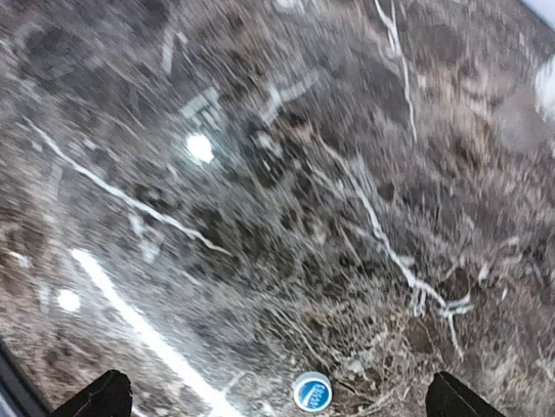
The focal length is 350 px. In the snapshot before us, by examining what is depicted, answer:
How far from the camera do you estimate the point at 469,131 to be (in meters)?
0.291

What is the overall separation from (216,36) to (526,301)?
1.290 ft

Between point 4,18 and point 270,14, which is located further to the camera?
point 4,18

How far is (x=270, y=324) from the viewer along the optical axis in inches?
10.60

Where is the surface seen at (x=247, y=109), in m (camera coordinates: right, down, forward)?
(-0.027, -0.088, 0.301)

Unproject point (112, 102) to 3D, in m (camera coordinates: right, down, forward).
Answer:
(-0.162, -0.104, 0.308)

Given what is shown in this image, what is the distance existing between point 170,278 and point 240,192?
0.302ft

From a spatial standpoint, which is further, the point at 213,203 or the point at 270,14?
the point at 270,14

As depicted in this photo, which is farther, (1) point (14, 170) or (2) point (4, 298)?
(1) point (14, 170)

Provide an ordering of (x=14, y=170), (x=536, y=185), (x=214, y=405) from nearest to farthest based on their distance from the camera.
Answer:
(x=214, y=405) < (x=536, y=185) < (x=14, y=170)

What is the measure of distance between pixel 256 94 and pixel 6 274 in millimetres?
310

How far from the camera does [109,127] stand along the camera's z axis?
0.304m

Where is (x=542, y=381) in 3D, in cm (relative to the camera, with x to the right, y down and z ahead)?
(26.2, 16.8, 24.7)

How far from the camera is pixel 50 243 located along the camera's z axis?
287mm

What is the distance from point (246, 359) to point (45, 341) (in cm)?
19.9

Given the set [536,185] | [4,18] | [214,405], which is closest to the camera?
[214,405]

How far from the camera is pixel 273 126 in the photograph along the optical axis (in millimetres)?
297

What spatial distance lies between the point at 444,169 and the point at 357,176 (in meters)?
0.082

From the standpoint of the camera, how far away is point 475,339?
0.260 meters

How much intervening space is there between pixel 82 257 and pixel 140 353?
0.101 m

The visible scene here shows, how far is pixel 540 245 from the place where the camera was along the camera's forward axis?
27.1 cm

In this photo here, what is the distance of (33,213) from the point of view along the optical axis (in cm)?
29.2

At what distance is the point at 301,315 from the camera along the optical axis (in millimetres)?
270
